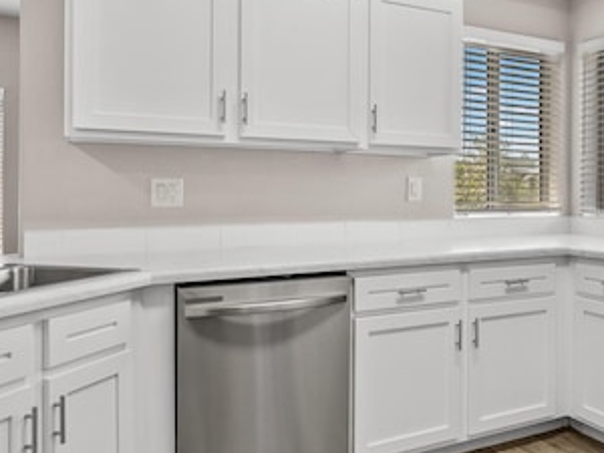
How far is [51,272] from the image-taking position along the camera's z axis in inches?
92.3

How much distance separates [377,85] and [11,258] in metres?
1.65

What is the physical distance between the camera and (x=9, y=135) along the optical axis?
5794 mm

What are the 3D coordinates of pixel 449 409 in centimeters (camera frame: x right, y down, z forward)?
(65, 79, 266)

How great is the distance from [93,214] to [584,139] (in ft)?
8.97

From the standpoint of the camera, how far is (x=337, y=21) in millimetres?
2720

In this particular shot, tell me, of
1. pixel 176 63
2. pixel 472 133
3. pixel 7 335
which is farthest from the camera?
pixel 472 133

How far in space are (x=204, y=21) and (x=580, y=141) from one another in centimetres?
236

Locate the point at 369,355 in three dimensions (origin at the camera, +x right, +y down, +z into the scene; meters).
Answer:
(0.28, 0.51, 2.51)

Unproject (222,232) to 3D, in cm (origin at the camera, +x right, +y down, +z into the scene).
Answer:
(-34, 2, 294)

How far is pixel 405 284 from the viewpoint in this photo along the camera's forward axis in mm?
2543

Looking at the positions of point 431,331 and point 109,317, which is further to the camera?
point 431,331

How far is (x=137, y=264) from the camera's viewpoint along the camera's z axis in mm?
2433

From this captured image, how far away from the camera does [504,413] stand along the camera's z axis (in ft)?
9.11

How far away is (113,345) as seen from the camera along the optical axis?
210cm

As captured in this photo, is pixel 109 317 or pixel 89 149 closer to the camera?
pixel 109 317

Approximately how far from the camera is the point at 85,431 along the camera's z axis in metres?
2.03

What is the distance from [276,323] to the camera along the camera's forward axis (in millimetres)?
2331

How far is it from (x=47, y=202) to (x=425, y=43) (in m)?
1.78

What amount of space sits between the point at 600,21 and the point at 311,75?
1943 millimetres

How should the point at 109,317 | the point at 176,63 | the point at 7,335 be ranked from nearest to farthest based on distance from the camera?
the point at 7,335
the point at 109,317
the point at 176,63

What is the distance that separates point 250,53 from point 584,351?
2.00m

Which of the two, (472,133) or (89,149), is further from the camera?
(472,133)
